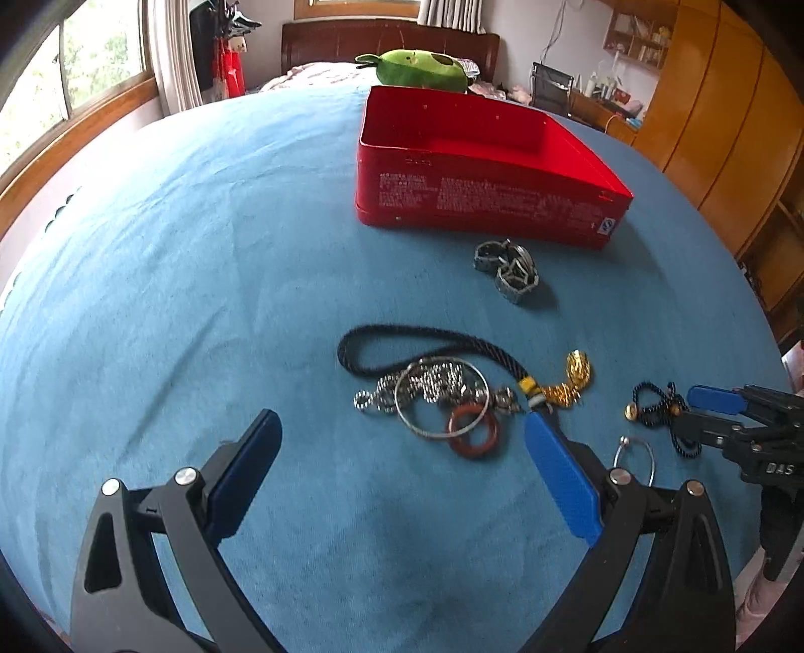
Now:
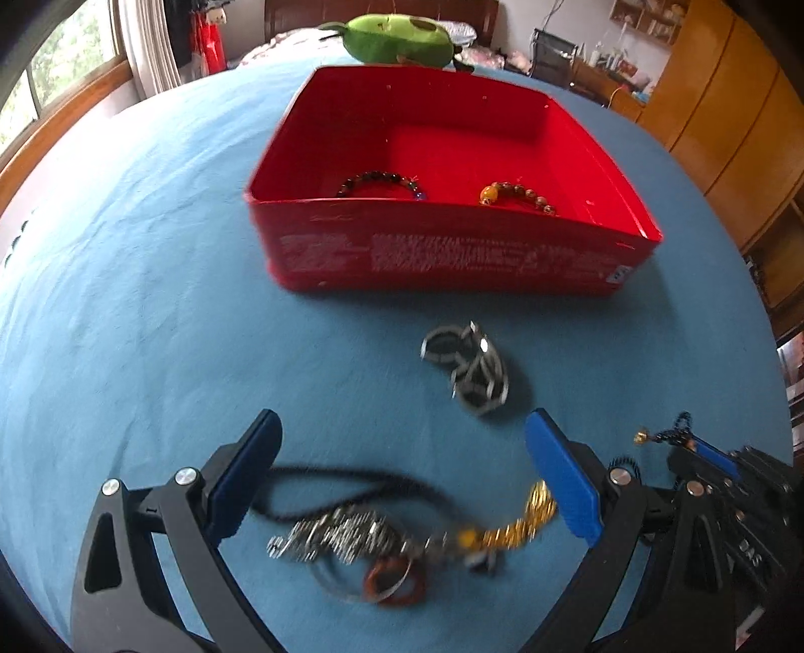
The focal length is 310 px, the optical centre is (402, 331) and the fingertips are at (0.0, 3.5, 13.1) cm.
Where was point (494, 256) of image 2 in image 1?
[517, 203]
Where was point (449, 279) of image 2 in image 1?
[487, 222]
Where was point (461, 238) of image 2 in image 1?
[496, 185]
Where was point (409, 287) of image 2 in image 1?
[459, 225]
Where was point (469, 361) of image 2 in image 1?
[509, 262]
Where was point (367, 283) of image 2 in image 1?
[429, 221]
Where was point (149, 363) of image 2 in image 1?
[244, 267]
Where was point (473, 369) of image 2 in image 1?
[512, 266]
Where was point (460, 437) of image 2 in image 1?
[508, 317]
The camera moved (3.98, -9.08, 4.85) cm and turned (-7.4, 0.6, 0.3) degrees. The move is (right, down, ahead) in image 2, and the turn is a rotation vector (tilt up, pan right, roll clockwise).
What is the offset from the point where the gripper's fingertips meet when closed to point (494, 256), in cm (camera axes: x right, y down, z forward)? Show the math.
Match in image 1: (517, 203)
Lens distortion: too large to triangulate
Estimated depth: about 15.5 cm
Right of the camera: about 4.9 cm
Down from the camera: about -3.9 cm
From the fingertips = (right, down, depth) - fingertips = (4.9, -3.9, 15.5) - (0.0, 3.5, 13.1) = (4.9, -7.4, 2.4) cm
Between the fingers? no
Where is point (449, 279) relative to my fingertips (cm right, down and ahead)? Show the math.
Match in image 1: (487, 222)
Lens distortion: too large to triangulate
Estimated depth: about 17.1 cm
Right of the camera = (x - centre x) * depth / focal length = (449 - 402) * 17.1 / 310 = 2.6 cm
Down from the camera = (y - centre y) * depth / focal length = (279 - 331) * 17.1 / 310 = -2.9 cm
From the fingertips = (right, down, depth) - fingertips = (2.6, -2.9, 17.1) - (0.0, 3.5, 13.1) = (2.6, -6.4, 4.0) cm
Between the fingers? no
